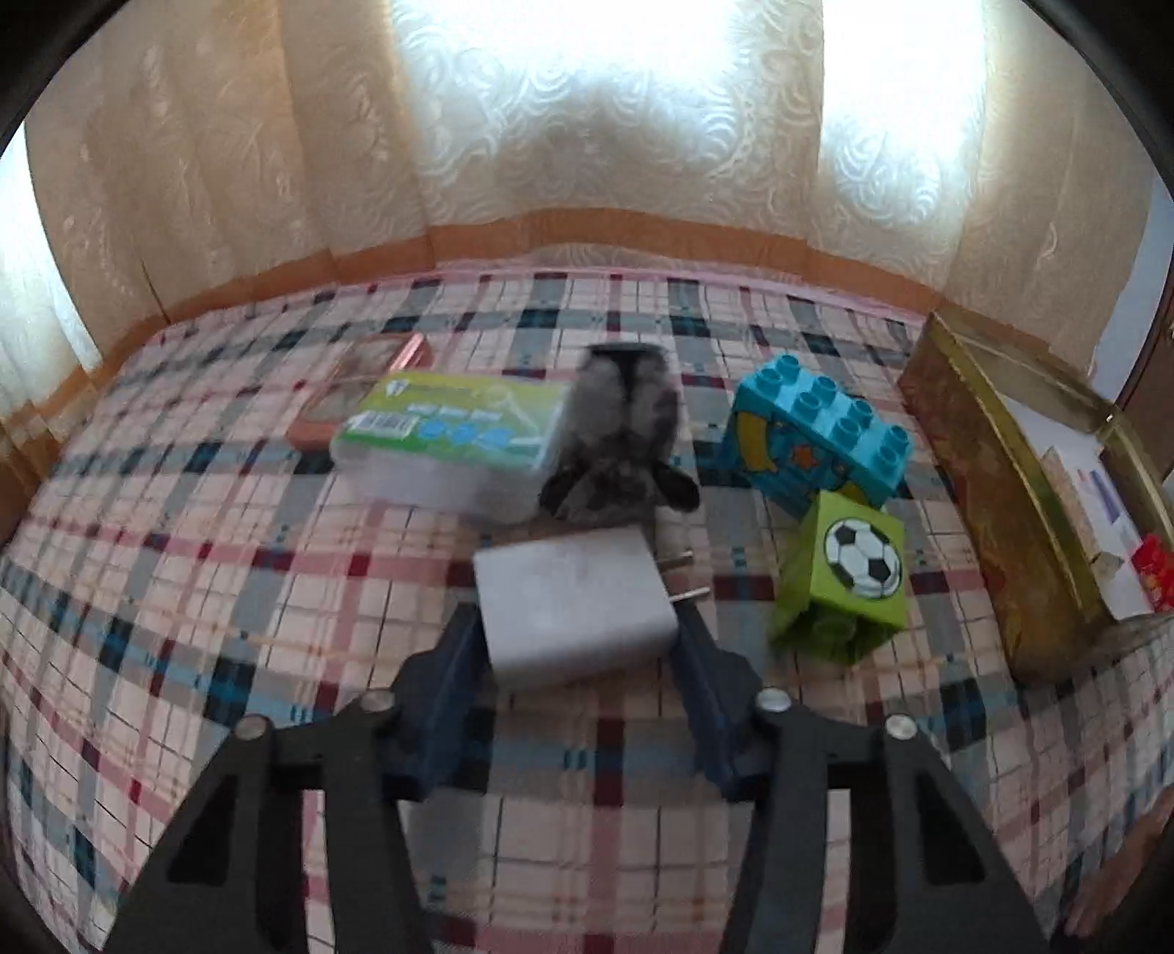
In this shot, the vertical image direction of the blue studded toy block near [800, 439] with respect to the white charger is up.
Left/right direction to push the white charger to the blue studded toy block near [800, 439]: right.
For the blue studded toy block near [800, 439] to get to the plaid cloth near [193, 574], it must be dragged across the image to the left.
